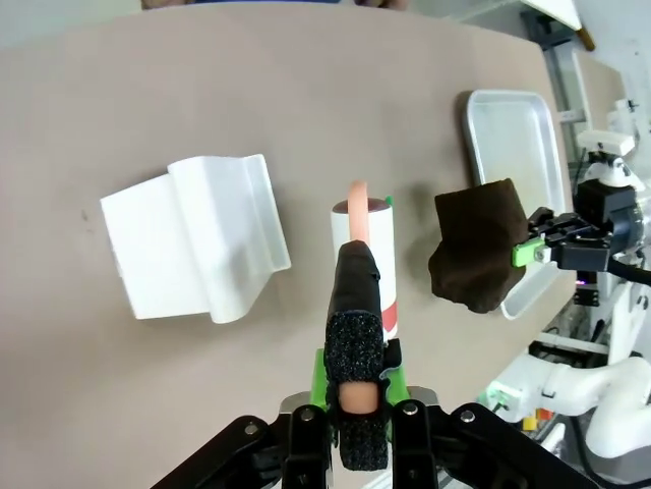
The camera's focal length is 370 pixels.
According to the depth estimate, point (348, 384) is 116 millimetres from the camera.
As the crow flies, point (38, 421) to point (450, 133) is 579 millimetres.
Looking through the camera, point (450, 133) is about 473 millimetres away.
